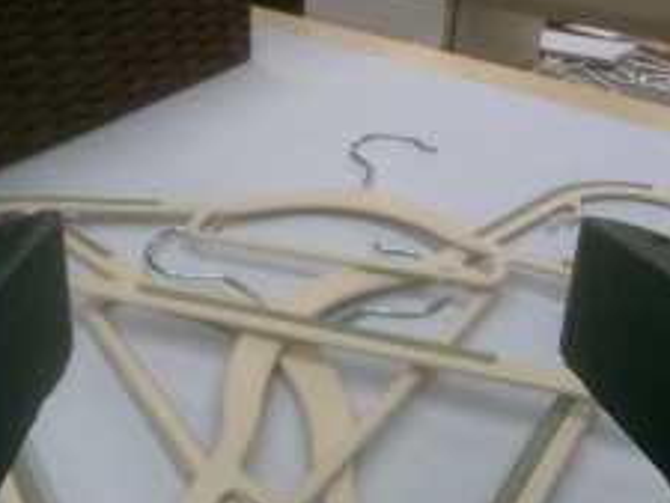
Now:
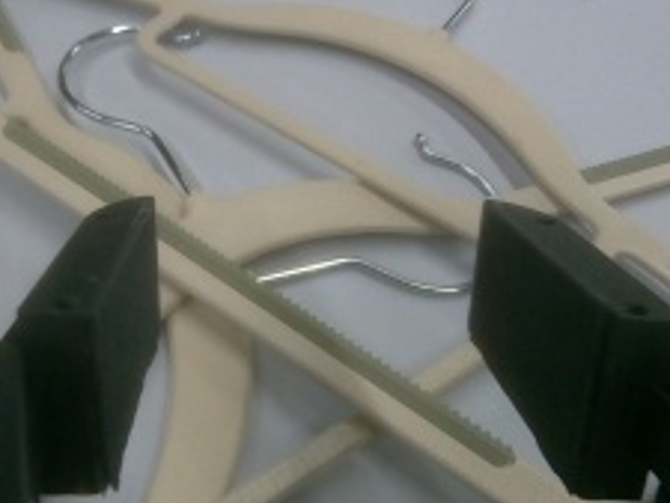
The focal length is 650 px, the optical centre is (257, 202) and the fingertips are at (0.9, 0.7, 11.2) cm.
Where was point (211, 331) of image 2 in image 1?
[306, 359]
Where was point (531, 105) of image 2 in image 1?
[430, 211]
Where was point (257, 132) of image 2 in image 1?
[282, 261]
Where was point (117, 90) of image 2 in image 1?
[184, 263]
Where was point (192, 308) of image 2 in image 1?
[290, 351]
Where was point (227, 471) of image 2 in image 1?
[350, 416]
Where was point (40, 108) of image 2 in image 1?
[144, 281]
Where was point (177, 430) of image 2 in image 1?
[311, 407]
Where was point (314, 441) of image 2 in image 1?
[390, 391]
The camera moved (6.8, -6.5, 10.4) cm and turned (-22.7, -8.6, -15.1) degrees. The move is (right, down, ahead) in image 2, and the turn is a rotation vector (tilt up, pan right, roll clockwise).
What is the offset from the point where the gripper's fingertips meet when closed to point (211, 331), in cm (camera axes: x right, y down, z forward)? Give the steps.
In image 1: (306, 359)
Lens distortion: small
Corrected for the turn = (306, 359) rotated by (22.7, 8.6, 15.1) degrees = (395, 121)
Disparity in y = 121 - 331 = -210 px
Pixels from centre = 121 - 202 = -81 px
Depth = (focal length · move down - pixels from centre · move ahead) / disparity = (650 · (-6.5) - (-81) · 10.4) / (-210) = (-4225 - (-842.4)) / (-210) = -3382.6 / (-210) = 16.1 cm
Right of the camera = (x - centre x) · depth / focal length = (211 - 257) · 16.1 / 650 = -1.1 cm
Down from the camera = (y - centre y) · depth / focal length = (331 - 202) · 16.1 / 650 = 3.2 cm
Offset = (right, down, depth) - fingertips = (-1.1, 3.2, 16.1) - (0.9, 0.7, 11.2) = (-2.0, 2.5, 4.9) cm
Between the fingers? no
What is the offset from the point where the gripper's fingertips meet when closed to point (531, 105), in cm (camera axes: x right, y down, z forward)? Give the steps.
In image 1: (430, 211)
Lens distortion: small
Corrected for the turn = (430, 211) rotated by (22.7, 8.6, 15.1) degrees = (582, 3)
Disparity in y = 3 - 105 = -102 px
Pixels from centre = 3 - 202 = -199 px
Depth = (focal length · move down - pixels from centre · move ahead) / disparity = (650 · (-6.5) - (-199) · 10.4) / (-102) = (-4225 - (-2069.6)) / (-102) = -2155.4 / (-102) = 21.1 cm
Right of the camera = (x - centre x) · depth / focal length = (531 - 257) · 21.1 / 650 = 8.9 cm
Down from the camera = (y - centre y) · depth / focal length = (105 - 202) · 21.1 / 650 = -3.1 cm
Offset = (right, down, depth) - fingertips = (8.9, -3.1, 21.1) - (0.9, 0.7, 11.2) = (8.0, -3.8, 9.9) cm
Between the fingers? no
